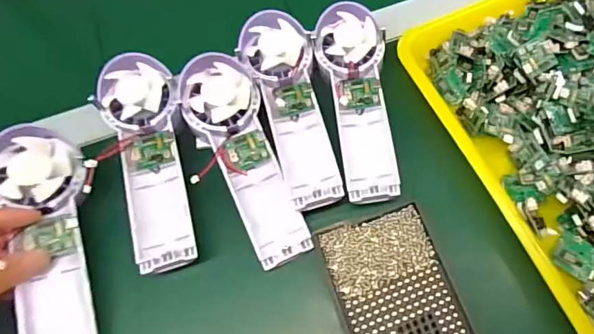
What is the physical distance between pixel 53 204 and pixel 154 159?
7.8 cm

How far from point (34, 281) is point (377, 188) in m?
0.258

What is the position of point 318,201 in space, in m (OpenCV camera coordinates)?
(0.019, 0.027, 0.358)

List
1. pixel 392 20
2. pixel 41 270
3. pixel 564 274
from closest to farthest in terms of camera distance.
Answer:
pixel 564 274
pixel 41 270
pixel 392 20

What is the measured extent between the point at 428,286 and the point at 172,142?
0.235 metres

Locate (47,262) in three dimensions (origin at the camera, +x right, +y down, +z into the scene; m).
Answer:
(-0.177, 0.068, 0.374)

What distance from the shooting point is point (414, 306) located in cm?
33.4

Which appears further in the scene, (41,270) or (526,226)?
(41,270)

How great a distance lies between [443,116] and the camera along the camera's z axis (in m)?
0.369

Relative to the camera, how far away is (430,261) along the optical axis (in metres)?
0.342

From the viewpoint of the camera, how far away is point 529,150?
358 millimetres

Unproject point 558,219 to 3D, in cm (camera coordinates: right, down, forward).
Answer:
(21.4, 4.4, 34.4)

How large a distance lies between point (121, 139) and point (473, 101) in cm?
29.7

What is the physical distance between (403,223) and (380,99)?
4.24 inches

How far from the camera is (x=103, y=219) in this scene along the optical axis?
0.379 m

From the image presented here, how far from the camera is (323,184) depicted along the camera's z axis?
36.1 cm

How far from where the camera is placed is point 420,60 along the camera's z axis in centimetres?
41.5

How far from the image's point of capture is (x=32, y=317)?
36.5cm

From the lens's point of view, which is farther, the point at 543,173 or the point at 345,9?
the point at 345,9

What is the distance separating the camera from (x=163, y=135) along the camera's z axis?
398mm

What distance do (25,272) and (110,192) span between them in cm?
7.4

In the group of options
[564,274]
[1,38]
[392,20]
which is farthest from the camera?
[1,38]
